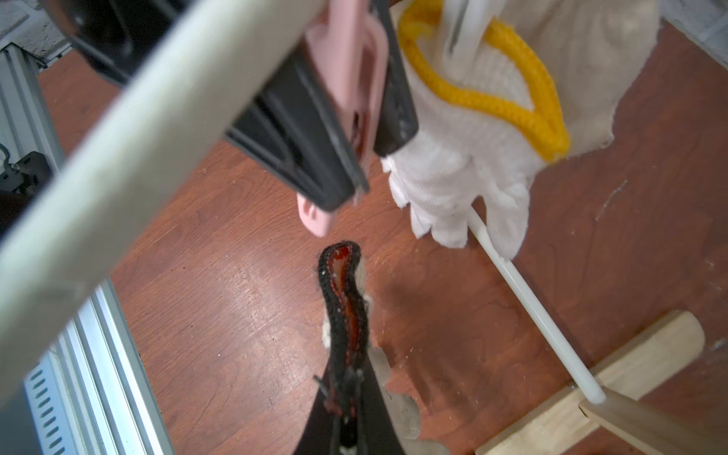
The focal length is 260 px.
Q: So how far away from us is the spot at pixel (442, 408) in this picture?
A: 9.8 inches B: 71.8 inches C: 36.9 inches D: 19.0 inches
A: A
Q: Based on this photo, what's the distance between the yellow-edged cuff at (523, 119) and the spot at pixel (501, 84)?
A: 0.5 inches
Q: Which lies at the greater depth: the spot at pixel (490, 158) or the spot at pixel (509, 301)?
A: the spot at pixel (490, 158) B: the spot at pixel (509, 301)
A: B
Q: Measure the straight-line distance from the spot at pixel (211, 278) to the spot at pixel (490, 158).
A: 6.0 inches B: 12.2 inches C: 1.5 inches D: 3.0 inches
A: B
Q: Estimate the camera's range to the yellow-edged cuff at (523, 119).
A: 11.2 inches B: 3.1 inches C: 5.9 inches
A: B
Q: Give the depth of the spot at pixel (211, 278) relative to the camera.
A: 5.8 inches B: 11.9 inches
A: B
